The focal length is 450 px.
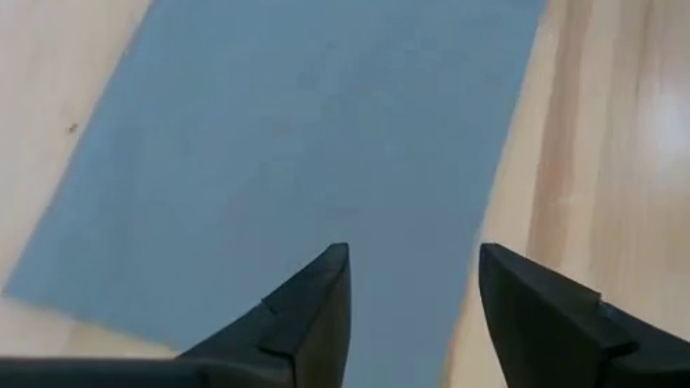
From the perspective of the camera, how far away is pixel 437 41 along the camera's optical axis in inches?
12.27

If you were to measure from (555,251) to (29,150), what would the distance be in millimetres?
324

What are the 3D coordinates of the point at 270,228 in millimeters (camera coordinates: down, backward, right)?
(20, -269, -43)

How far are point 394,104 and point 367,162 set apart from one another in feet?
0.143

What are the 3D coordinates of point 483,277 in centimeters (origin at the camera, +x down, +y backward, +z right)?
(1.9, -10.3, 3.2)

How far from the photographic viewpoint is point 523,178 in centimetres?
30.7

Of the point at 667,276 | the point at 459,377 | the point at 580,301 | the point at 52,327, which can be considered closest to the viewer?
the point at 580,301

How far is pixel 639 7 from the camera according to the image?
352mm

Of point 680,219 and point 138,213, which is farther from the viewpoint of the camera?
point 680,219

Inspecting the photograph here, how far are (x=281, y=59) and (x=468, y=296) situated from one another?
193 millimetres

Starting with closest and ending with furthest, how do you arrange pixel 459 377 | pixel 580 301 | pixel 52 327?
pixel 580 301 < pixel 52 327 < pixel 459 377

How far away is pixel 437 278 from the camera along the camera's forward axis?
28.6 cm

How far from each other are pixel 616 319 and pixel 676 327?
0.331 metres

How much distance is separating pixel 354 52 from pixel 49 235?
205mm

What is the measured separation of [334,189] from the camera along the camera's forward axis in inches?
11.05

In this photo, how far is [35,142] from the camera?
250mm

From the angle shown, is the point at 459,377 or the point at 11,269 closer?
the point at 11,269

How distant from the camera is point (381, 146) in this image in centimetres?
29.1

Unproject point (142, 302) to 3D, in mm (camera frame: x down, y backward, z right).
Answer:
(59, -249, -109)

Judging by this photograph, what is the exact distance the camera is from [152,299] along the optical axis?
0.821ft

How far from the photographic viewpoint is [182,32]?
275 millimetres

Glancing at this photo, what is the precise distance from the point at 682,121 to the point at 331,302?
38.7 cm
